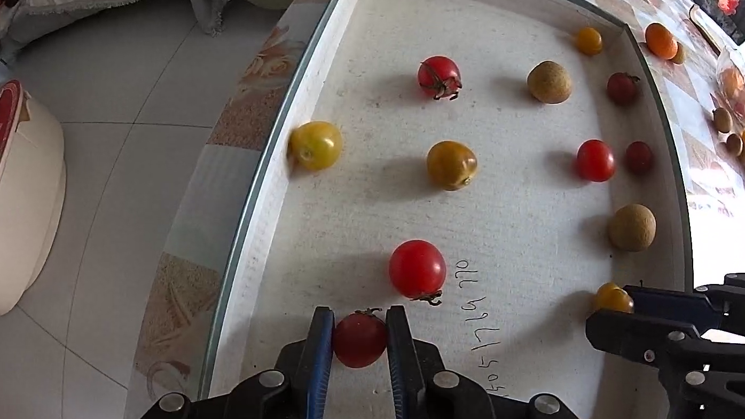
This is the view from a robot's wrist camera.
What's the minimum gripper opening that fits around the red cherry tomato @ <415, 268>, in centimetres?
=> In reality, the red cherry tomato @ <415, 268> is 2.1 centimetres wide.
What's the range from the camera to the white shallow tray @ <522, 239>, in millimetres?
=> Relative to the camera, the white shallow tray @ <522, 239> sits at a depth of 138 millimetres.
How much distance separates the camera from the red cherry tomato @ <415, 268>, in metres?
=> From the lens, the red cherry tomato @ <415, 268> is about 0.117 metres away.
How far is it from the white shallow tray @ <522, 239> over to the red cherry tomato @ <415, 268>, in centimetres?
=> The red cherry tomato @ <415, 268> lies at a distance from the white shallow tray @ <522, 239> of about 5.9 centimetres.
